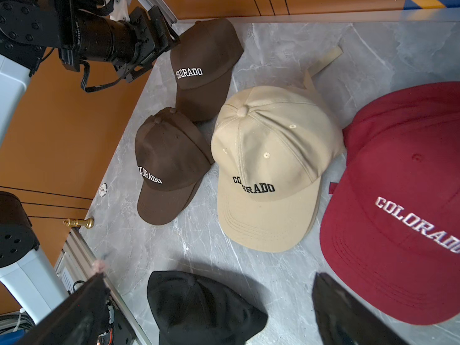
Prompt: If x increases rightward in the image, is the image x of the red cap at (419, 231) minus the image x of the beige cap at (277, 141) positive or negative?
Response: positive

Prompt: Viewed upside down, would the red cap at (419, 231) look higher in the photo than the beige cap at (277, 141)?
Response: yes

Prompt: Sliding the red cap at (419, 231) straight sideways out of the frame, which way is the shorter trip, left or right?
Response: right

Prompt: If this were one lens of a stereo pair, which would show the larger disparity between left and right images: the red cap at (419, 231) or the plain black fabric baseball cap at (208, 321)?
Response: the red cap

